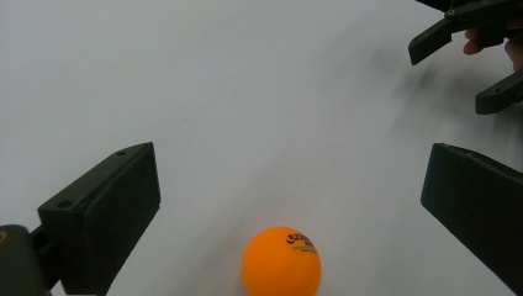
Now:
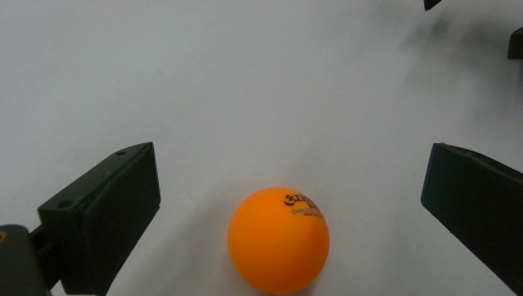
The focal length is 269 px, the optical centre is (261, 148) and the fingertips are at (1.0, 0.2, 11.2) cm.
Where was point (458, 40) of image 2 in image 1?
[441, 91]
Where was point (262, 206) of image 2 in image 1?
[269, 243]
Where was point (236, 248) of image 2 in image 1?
[247, 275]
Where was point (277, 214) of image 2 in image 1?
[280, 250]
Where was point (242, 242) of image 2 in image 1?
[252, 271]
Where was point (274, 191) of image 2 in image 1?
[278, 230]
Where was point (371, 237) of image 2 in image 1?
[359, 269]
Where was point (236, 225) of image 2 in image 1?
[247, 256]
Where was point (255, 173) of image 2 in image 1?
[262, 210]
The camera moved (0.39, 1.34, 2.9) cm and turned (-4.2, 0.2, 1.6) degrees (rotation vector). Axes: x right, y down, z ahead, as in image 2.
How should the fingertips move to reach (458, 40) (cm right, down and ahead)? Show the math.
Same point in image 1: (441, 91)
Lens distortion: small
Without the rotation = (441, 91) rotated by (4.2, -0.2, -1.6) degrees = (441, 65)
Shift in y = 65 - 40 = 25 px
Pixels from centre = 65 - 148 = -83 px
Depth = (focal length * move down - pixels from centre * move ahead) / shift = (269 * 1.34 - (-83) * 2.9) / 25 = (360.46 - (-240.7)) / 25 = 601.16 / 25 = 24.0 cm
Right of the camera ~ 17.8 cm
Down from the camera ~ -9.8 cm
Offset = (right, down, depth) - fingertips = (17.8, -9.8, 24.0) - (1.0, 0.2, 11.2) = (16.8, -10.0, 12.8) cm
If I closed now, would that point be between the fingertips? no
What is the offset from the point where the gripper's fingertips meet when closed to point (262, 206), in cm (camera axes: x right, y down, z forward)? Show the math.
Same point in image 1: (269, 243)
Lens distortion: small
Without the rotation = (269, 243) rotated by (4.2, -0.2, -1.6) degrees = (270, 221)
Shift in y = 221 - 206 = 15 px
Pixels from centre = 221 - 148 = 73 px
Depth = (focal length * move down - pixels from centre * move ahead) / shift = (269 * 1.34 - 73 * 2.9) / 15 = (360.46 - 211.7) / 15 = 148.76 / 15 = 9.9 cm
Right of the camera = (x - centre x) * depth / focal length = (262 - 261) * 9.9 / 269 = 0.0 cm
Down from the camera = (y - centre y) * depth / focal length = (206 - 148) * 9.9 / 269 = 2.1 cm
Offset = (right, down, depth) - fingertips = (0.0, 2.1, 9.9) - (1.0, 0.2, 11.2) = (-1.0, 1.9, -1.3) cm
If I closed now, would that point be between the fingertips? maybe
